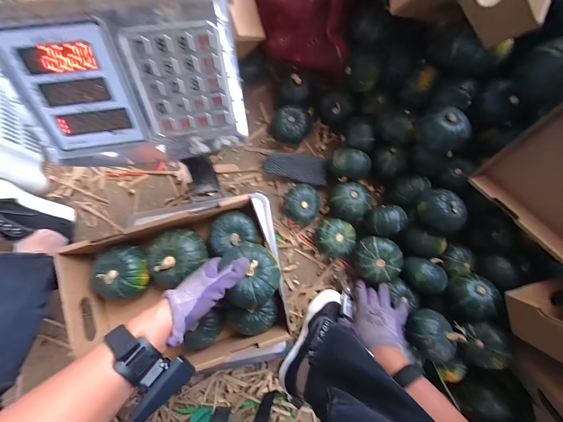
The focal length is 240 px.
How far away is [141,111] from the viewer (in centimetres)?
28.1

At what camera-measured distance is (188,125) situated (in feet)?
0.978

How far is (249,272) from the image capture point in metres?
0.364

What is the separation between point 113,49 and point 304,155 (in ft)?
1.388

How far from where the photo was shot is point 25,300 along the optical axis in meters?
0.387

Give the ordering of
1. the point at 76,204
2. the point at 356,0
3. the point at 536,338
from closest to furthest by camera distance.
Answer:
the point at 536,338, the point at 356,0, the point at 76,204

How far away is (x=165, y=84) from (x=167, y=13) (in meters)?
0.063

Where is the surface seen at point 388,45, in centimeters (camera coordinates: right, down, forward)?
(22.7, -35.1, 51.3)

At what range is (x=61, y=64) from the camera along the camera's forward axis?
0.821ft

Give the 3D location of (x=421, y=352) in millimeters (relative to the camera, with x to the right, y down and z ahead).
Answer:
(298, 301, 516)

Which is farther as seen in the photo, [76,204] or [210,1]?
[76,204]

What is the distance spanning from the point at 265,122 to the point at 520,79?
1.685 feet

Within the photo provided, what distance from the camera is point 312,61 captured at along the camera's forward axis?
1.904 ft

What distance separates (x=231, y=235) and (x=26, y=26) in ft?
1.107

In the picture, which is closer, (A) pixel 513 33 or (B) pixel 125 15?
(B) pixel 125 15

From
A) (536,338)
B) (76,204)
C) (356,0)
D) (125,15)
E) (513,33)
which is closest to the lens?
(125,15)

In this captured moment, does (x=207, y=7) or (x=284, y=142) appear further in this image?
(x=284, y=142)

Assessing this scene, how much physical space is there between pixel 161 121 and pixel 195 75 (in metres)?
0.067

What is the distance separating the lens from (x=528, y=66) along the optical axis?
0.429 metres

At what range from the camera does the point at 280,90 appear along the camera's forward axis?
60.4cm

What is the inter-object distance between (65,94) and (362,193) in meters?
0.516

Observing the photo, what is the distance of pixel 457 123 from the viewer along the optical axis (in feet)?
1.481

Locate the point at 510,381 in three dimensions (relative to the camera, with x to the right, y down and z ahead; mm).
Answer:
(489, 365, 518)
